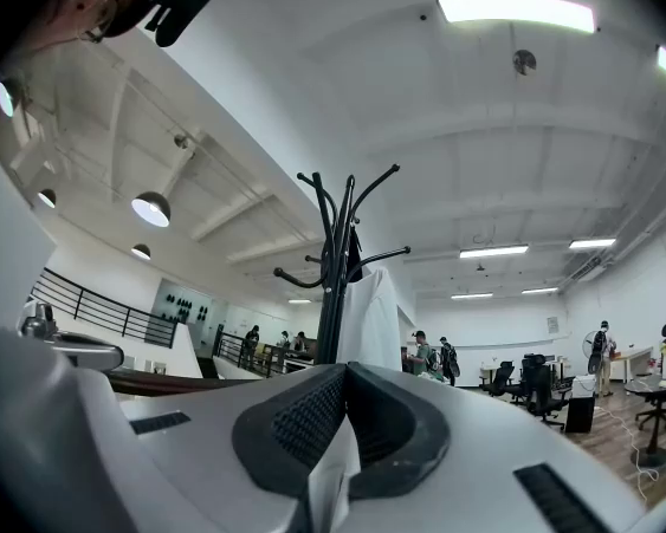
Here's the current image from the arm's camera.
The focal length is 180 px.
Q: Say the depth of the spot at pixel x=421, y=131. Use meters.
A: Approximately 1.83 m.
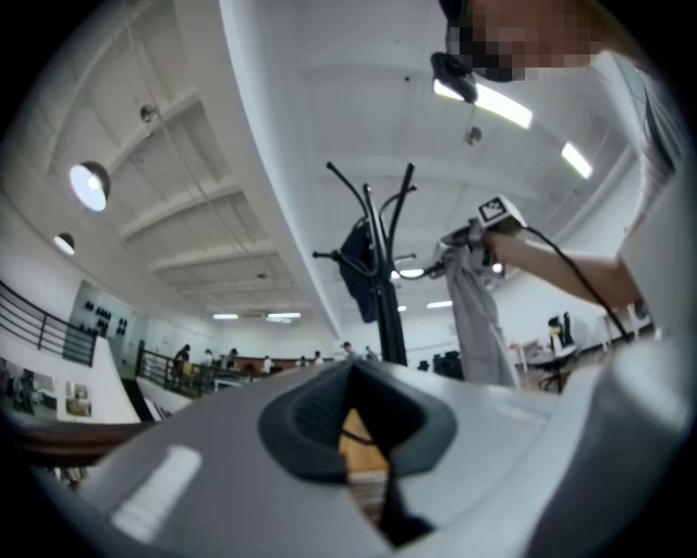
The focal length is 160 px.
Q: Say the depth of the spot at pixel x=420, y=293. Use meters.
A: Approximately 5.69 m.
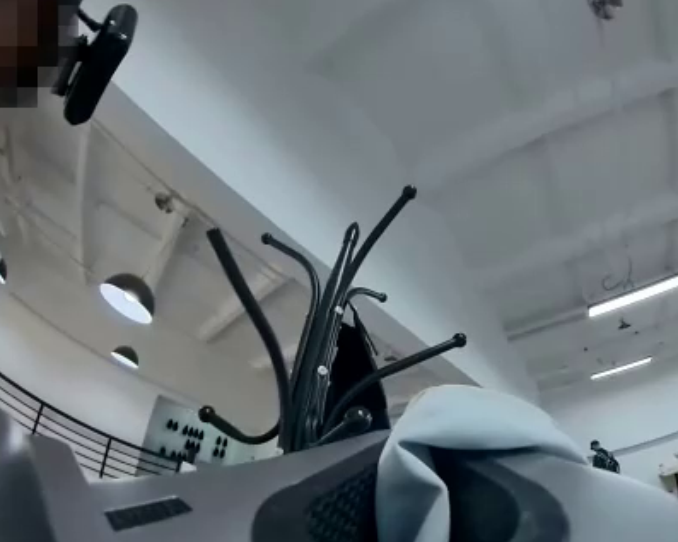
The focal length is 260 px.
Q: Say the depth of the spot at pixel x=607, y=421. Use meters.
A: Approximately 2.71 m.
